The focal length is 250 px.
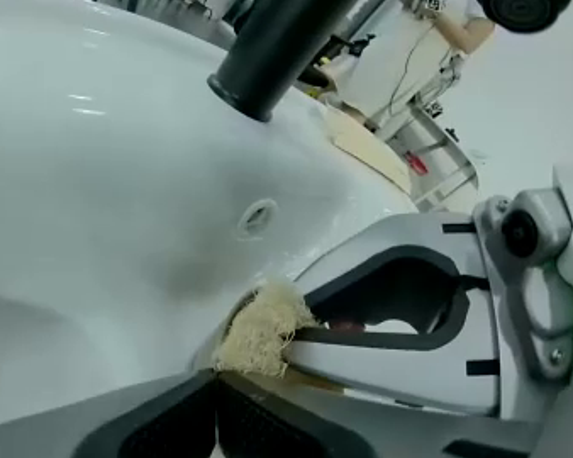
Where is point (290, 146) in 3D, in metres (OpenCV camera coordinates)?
(0.004, -0.052, 0.163)

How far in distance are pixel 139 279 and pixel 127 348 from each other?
40mm

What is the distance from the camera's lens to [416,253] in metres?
0.121

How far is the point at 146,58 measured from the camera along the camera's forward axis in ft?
0.334

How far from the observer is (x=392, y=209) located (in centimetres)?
29.6

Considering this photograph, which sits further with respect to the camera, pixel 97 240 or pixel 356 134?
pixel 356 134

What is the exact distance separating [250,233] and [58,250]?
0.331 feet

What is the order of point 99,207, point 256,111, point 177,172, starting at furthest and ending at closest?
point 256,111
point 177,172
point 99,207

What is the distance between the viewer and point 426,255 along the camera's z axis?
11.9 centimetres

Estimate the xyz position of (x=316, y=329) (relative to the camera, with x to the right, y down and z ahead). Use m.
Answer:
(0.015, 0.045, 0.114)

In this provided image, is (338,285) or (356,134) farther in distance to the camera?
(356,134)

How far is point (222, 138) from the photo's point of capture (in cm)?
12.1

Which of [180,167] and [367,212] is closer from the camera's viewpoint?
[180,167]

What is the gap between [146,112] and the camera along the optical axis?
93 millimetres

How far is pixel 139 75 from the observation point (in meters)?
0.095

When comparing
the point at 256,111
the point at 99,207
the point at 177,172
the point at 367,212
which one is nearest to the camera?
the point at 99,207

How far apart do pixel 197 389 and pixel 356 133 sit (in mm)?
264

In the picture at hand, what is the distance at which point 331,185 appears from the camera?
0.201 metres

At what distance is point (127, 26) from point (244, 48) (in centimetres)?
6.5

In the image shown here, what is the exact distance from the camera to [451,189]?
172.9 cm

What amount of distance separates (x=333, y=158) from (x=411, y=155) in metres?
1.613

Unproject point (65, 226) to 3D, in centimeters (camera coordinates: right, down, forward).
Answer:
(-8.0, -0.2, 7.1)

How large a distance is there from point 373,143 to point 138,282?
0.907ft
